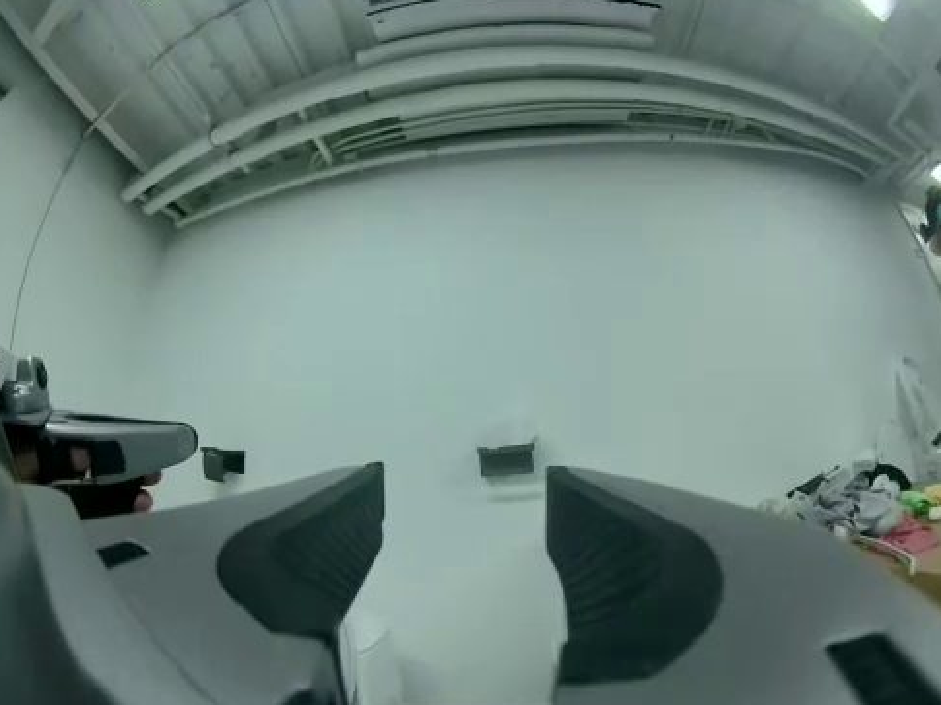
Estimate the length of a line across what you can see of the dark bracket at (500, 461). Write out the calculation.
Actual size ≈ 18.4 cm
Endpoints: (480, 463), (533, 458)
Apparent size = √((533 − 480)² + (463 − 458)²) = 53 px
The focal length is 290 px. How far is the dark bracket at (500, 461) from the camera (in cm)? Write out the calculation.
Distance = focal length × actual size / apparent size = 290 × 18.4 / 53 = 100.7 cm
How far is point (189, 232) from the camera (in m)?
1.78
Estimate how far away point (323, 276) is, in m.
1.39
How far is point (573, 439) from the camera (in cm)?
97.1
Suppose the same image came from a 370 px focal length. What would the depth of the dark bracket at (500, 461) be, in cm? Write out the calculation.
Distance = focal length × actual size / apparent size = 370 × 18.4 / 53 = 128.5 cm
